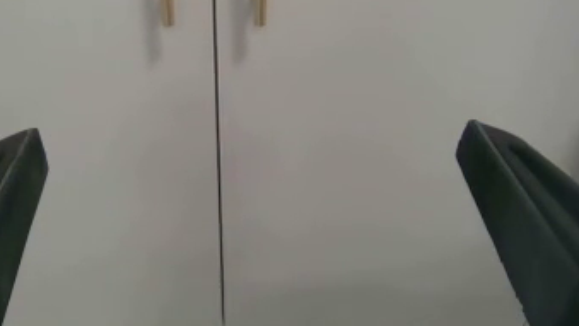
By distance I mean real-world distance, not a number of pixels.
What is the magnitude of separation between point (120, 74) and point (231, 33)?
0.364 feet

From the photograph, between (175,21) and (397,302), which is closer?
(175,21)

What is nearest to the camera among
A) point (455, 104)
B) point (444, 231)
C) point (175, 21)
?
point (175, 21)

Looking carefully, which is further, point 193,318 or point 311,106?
point 193,318

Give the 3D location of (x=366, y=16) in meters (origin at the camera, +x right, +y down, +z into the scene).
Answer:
(0.065, -0.128, 0.501)

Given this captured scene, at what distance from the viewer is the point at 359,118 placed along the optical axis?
56.0cm

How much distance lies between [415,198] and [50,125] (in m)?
0.39

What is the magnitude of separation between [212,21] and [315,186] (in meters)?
0.21

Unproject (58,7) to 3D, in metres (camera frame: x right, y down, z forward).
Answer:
(-0.201, -0.136, 0.467)

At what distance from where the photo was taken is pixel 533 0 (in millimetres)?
509

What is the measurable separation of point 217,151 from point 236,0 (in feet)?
0.51

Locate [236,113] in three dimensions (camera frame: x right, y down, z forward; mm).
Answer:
(-52, -48, 545)

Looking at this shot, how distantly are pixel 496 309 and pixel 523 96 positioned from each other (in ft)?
1.00

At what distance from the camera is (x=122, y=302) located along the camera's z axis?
2.231ft

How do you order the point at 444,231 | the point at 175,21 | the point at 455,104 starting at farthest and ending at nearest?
the point at 444,231 > the point at 455,104 > the point at 175,21

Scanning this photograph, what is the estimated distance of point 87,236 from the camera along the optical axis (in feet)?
2.02

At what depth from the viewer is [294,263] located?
0.67 meters

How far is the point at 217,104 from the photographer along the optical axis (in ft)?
1.76

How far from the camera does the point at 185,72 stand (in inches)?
20.25

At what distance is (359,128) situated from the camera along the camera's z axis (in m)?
0.57

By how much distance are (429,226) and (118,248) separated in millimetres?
354

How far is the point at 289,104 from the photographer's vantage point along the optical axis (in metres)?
0.54
